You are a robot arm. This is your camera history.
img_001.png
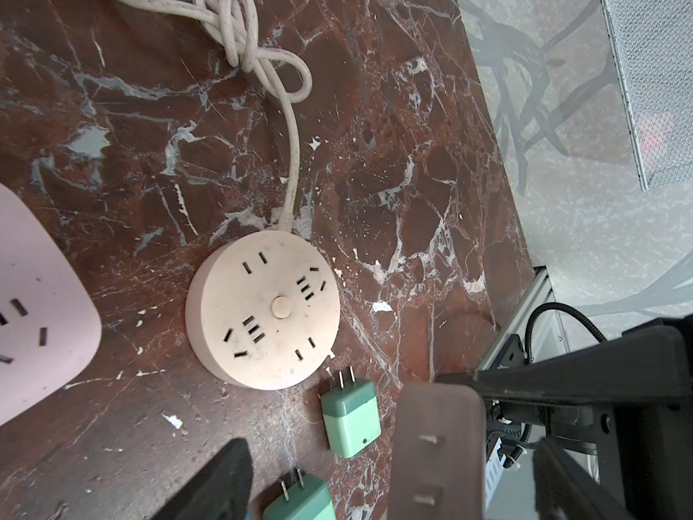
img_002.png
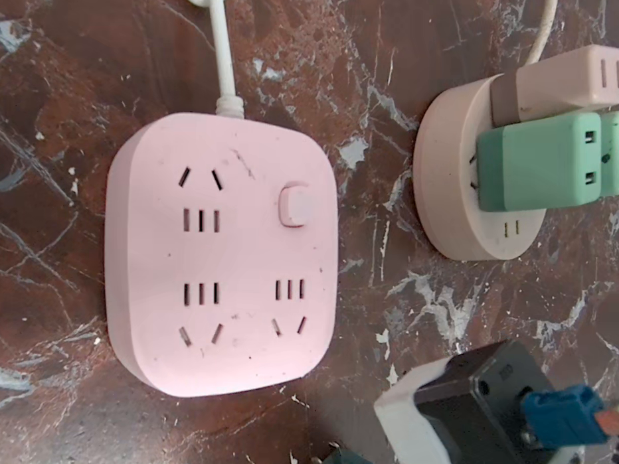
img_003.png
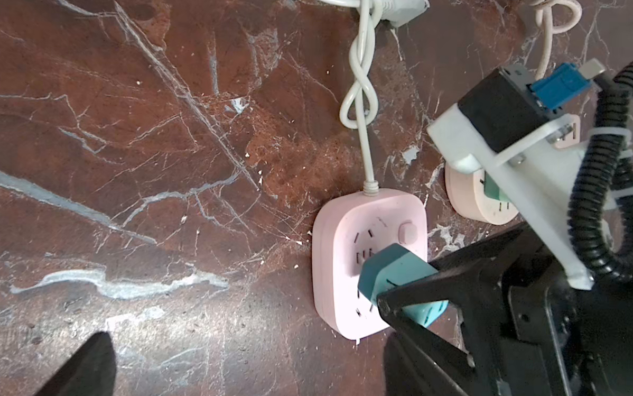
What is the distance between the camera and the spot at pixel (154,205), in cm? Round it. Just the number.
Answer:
21
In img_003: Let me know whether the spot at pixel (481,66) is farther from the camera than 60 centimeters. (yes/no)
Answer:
no
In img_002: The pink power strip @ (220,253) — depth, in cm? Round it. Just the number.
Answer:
16
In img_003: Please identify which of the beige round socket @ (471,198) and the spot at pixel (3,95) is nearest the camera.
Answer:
spot at pixel (3,95)
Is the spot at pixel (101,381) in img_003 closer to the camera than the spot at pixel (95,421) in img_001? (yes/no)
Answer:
yes
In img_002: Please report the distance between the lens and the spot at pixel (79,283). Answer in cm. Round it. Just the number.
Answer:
15
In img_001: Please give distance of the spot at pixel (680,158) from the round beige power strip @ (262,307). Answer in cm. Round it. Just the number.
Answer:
55
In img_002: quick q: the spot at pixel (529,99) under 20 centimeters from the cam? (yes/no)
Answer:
no
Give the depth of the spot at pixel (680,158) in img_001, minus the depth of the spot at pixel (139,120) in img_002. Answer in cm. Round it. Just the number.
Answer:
22
